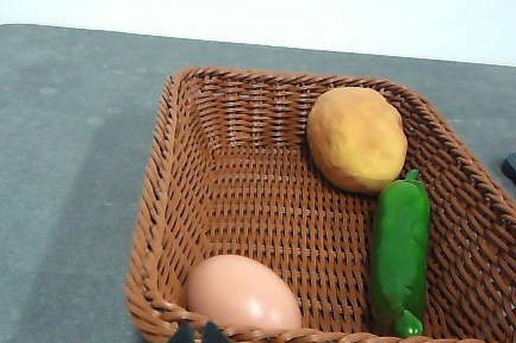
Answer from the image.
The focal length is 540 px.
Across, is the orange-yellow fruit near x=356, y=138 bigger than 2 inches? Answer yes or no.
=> yes
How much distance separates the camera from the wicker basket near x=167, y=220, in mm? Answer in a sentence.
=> The depth of the wicker basket near x=167, y=220 is 262 millimeters.
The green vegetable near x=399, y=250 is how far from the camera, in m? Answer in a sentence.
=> The distance from the camera to the green vegetable near x=399, y=250 is 0.291 meters.
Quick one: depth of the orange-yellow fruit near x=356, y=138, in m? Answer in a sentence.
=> The camera sees the orange-yellow fruit near x=356, y=138 at a depth of 0.352 meters.
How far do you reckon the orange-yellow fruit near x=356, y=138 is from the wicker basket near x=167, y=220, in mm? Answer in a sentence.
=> Taking depth into account, the orange-yellow fruit near x=356, y=138 and the wicker basket near x=167, y=220 are 157 millimeters apart.
